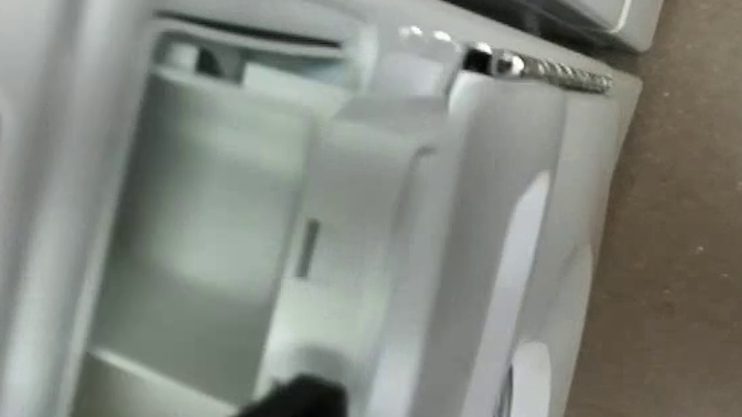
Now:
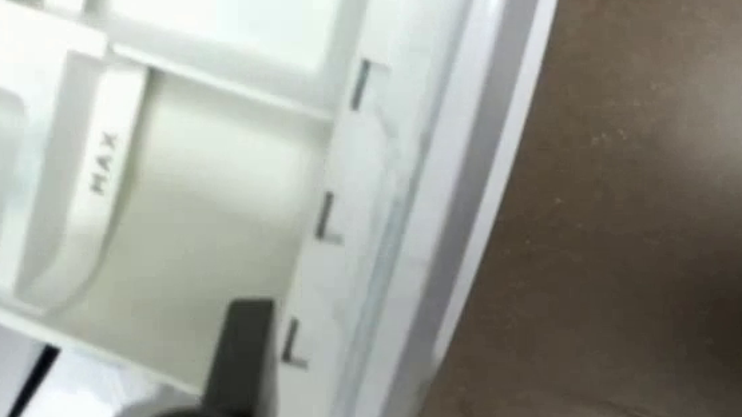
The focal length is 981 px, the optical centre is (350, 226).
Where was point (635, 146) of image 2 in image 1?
out of view
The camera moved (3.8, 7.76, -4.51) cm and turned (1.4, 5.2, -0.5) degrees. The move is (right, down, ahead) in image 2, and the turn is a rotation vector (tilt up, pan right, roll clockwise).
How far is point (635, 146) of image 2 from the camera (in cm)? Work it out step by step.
In image 1: out of view, so can't triangulate
Estimated depth: about 103.6 cm
